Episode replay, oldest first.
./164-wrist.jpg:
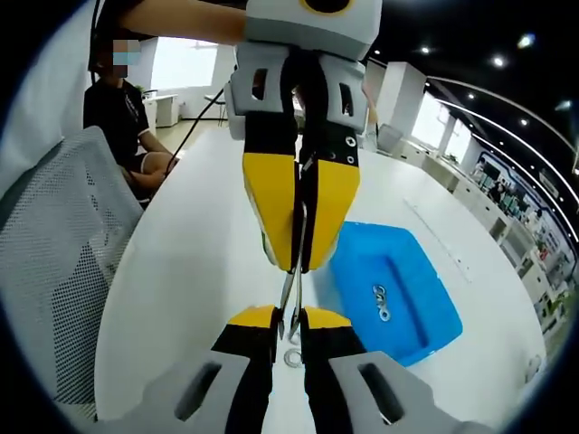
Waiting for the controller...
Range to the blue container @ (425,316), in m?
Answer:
0.169 m.
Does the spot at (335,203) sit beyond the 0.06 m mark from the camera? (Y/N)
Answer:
Y.
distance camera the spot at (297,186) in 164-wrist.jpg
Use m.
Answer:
0.077 m.
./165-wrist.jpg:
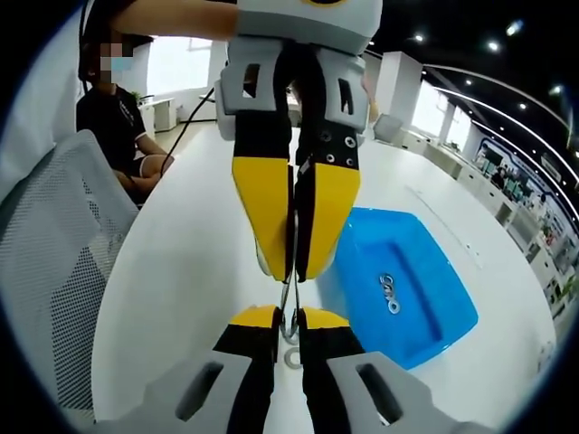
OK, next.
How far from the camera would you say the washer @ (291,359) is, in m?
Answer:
0.121 m.
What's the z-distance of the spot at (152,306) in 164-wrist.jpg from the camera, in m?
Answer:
0.132 m.
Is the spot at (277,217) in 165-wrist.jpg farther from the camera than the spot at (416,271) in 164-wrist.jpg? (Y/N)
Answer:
N.
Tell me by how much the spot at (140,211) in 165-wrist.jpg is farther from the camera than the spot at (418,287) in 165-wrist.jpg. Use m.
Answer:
0.033 m.
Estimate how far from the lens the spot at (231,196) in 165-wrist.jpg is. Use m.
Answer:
0.275 m.
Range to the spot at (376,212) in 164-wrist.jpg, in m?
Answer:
0.366 m.
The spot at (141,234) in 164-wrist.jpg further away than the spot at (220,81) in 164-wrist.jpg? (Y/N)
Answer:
N.
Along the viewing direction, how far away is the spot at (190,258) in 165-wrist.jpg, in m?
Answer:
0.179 m.
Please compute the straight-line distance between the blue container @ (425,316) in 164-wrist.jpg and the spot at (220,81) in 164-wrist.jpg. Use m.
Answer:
4.685 m.
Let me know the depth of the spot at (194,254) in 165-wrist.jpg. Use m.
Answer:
0.183 m.
